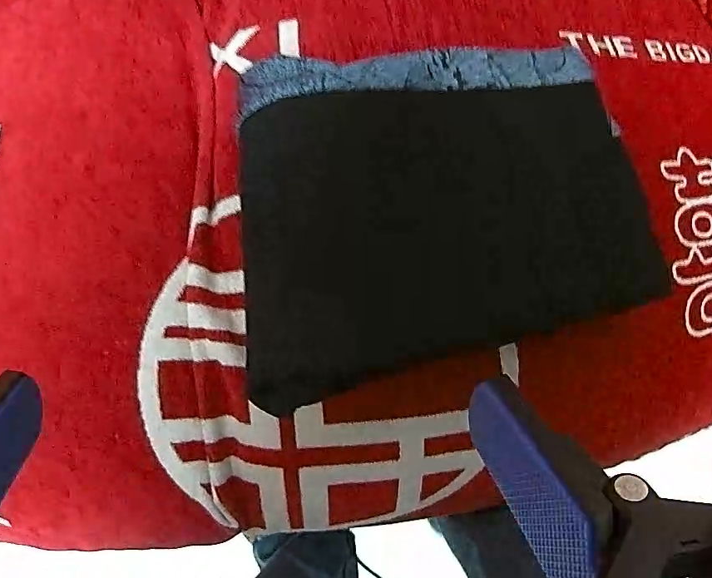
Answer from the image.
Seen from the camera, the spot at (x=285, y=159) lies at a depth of 11.3 in.
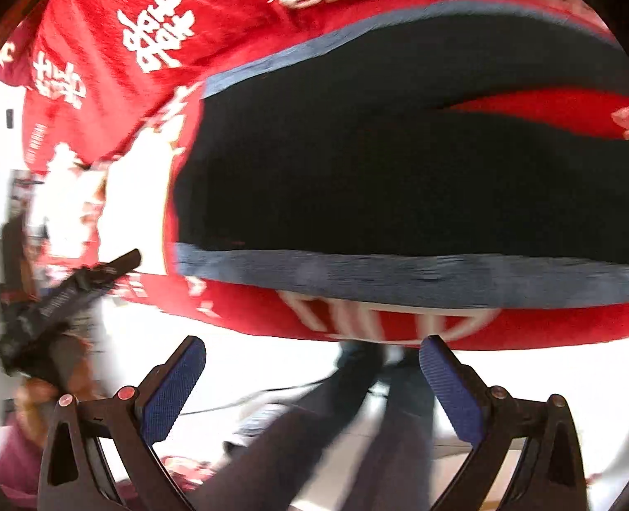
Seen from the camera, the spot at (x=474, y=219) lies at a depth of 6.4 in.
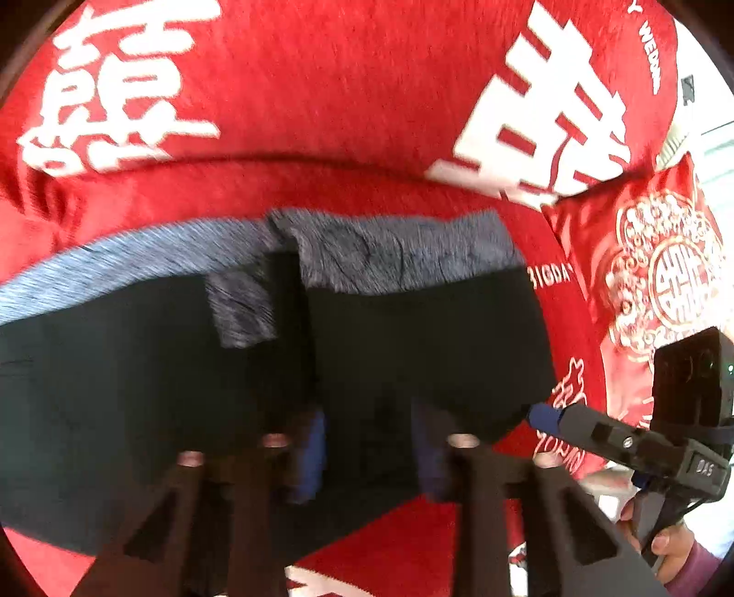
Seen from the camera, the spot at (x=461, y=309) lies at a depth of 7.2 in.
